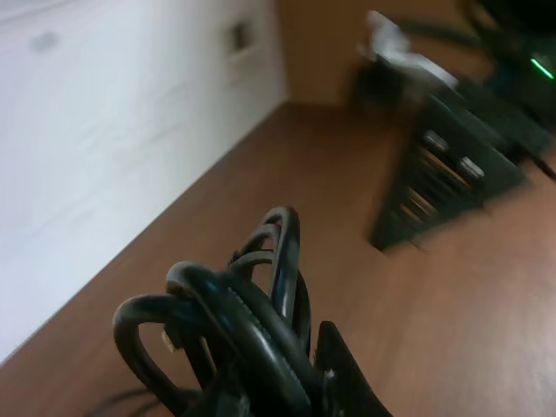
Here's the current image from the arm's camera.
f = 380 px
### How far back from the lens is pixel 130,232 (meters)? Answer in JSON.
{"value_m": 0.677}

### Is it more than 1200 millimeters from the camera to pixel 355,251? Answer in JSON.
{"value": false}

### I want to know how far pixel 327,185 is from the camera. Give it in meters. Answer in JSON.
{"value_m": 0.729}

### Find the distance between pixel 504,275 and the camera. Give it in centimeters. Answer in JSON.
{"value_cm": 50.4}

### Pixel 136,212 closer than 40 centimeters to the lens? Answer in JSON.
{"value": false}

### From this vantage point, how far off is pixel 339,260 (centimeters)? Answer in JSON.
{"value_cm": 57.6}

